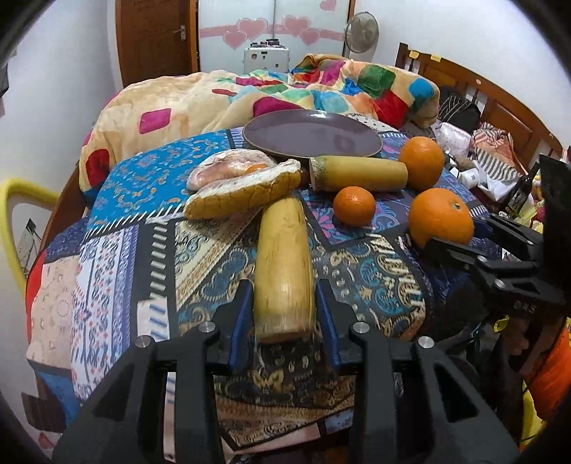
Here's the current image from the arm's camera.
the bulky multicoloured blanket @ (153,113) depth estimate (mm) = 449
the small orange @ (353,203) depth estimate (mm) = 168
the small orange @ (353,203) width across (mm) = 35
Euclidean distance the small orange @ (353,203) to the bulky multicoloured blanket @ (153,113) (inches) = 22.7
